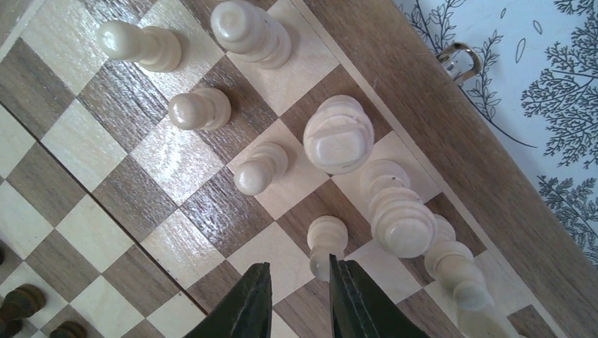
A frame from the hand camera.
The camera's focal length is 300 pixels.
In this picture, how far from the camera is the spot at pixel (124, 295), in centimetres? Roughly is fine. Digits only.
15
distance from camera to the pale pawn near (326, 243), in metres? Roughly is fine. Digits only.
0.11
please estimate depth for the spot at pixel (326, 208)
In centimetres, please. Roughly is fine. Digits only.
12
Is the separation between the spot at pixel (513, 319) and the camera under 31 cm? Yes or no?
Yes
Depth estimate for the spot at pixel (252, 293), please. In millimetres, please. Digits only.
71
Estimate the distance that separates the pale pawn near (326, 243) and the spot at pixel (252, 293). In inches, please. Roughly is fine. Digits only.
2
